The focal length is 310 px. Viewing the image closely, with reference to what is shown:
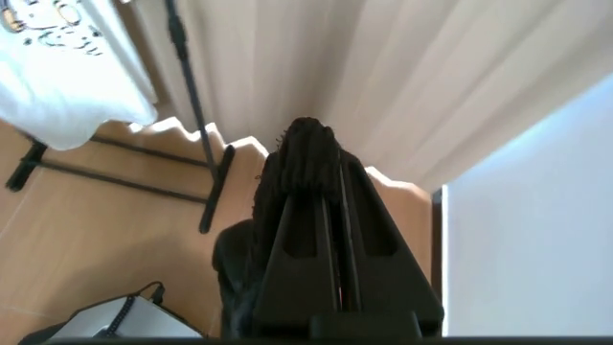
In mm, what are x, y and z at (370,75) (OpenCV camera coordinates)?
(185, -279, 904)

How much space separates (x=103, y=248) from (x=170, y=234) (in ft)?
0.784

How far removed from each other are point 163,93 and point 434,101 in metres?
0.937

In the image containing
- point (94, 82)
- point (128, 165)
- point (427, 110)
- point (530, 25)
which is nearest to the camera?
point (530, 25)

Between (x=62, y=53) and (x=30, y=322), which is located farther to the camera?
(x=30, y=322)

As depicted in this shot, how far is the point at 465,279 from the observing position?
114.9 centimetres

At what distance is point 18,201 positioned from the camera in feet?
3.876

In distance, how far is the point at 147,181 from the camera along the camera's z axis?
130.4 centimetres

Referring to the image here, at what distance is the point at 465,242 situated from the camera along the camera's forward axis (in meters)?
1.196

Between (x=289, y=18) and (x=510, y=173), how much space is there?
2.819ft

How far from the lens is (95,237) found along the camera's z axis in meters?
1.175

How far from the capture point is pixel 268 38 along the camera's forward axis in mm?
869

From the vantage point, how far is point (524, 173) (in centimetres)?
97.4

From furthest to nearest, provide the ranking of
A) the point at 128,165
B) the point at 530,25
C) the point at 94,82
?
the point at 128,165
the point at 94,82
the point at 530,25

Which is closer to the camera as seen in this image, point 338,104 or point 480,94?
point 480,94

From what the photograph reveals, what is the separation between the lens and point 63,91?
858 millimetres

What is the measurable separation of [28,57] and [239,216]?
0.824 metres

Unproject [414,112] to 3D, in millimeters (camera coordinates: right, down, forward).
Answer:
(355, -194, 1027)

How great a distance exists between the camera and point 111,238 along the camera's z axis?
118.3cm

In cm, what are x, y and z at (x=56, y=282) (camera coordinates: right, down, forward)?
(-88.8, 39.5, 109.0)

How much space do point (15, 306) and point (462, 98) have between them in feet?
5.265

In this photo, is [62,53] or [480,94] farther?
[480,94]

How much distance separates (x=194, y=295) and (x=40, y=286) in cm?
52.9
